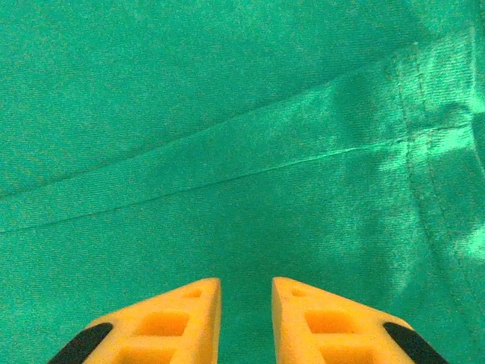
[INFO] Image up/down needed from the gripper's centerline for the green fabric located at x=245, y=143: up
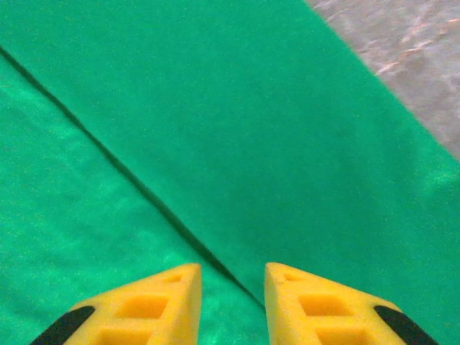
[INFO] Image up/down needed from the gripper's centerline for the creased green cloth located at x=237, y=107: up
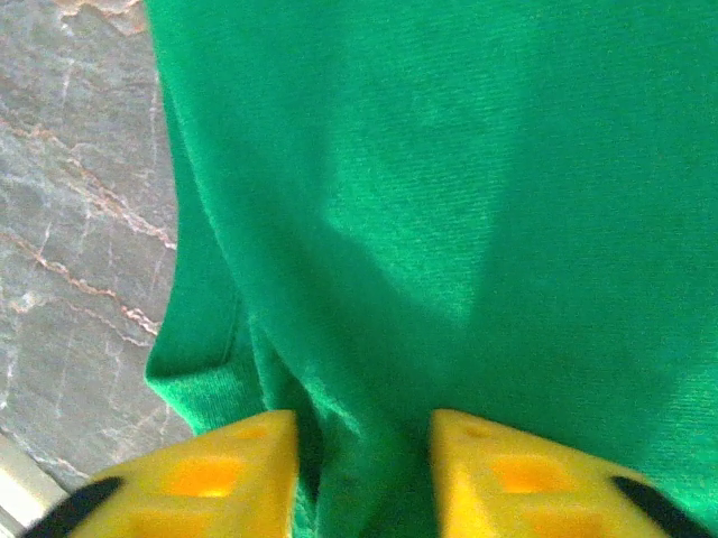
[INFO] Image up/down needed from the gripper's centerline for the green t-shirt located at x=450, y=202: up
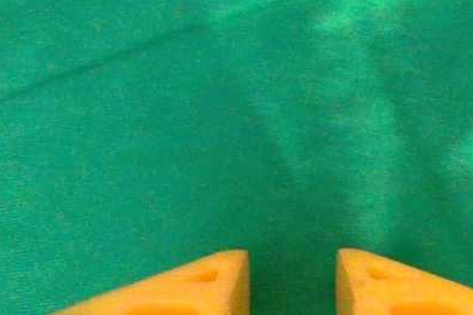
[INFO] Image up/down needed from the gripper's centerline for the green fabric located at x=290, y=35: up
